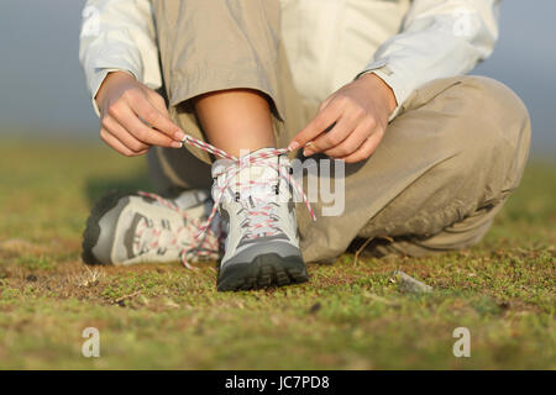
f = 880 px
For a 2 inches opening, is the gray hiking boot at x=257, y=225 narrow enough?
nope
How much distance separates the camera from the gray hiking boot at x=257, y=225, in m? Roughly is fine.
1.07 metres
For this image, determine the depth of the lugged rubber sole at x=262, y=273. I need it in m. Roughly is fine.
1.01 metres
